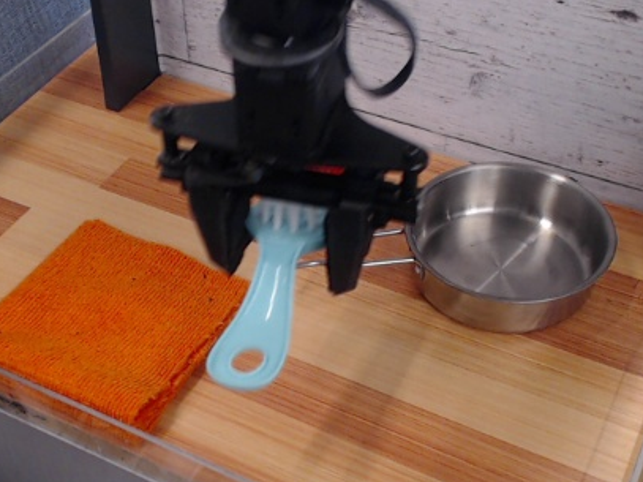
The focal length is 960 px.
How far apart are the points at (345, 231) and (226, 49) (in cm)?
8.1
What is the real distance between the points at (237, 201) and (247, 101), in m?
0.061
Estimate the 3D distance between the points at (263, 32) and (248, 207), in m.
0.103
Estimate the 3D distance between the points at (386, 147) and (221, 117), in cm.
6.2
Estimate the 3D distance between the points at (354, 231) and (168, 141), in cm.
7.8
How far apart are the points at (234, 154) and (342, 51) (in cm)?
5.7
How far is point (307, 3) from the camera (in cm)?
29.2
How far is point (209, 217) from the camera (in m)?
0.366
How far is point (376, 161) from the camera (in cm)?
33.1
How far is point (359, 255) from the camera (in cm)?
35.7
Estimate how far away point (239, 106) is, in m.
0.327
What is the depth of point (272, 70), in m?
0.301
